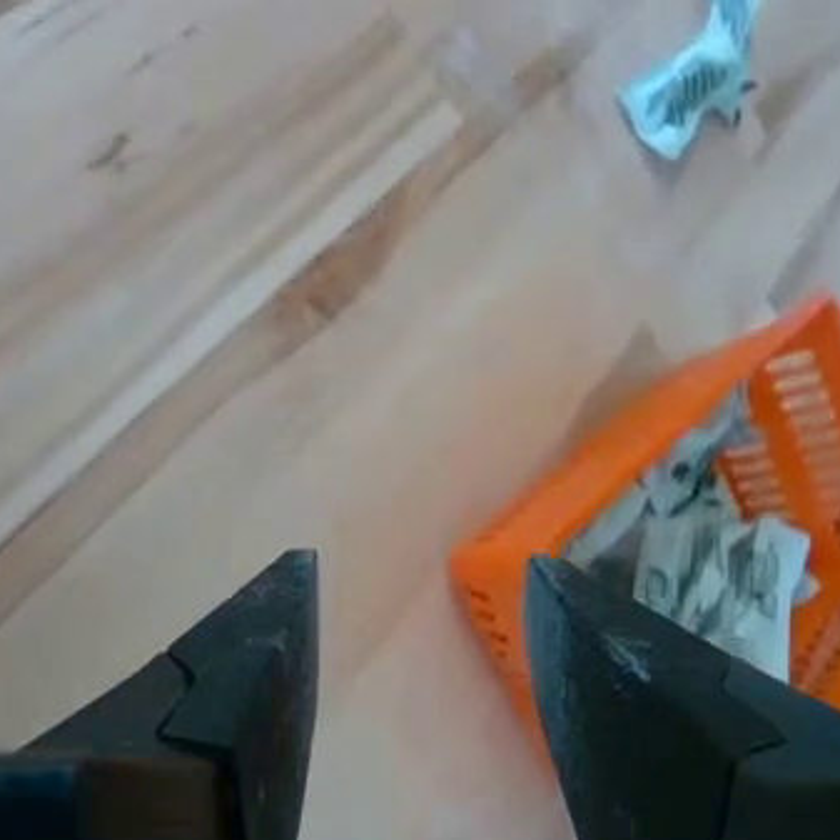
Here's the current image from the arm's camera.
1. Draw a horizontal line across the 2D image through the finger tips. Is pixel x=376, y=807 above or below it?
Below.
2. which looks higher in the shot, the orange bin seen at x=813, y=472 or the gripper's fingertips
The orange bin seen at x=813, y=472.
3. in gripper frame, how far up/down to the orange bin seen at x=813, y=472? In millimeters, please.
Down: 44 mm.
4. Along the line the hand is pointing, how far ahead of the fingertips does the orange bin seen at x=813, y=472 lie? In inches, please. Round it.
Roughly 6 in.
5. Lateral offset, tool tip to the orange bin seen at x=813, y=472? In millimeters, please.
Right: 147 mm.
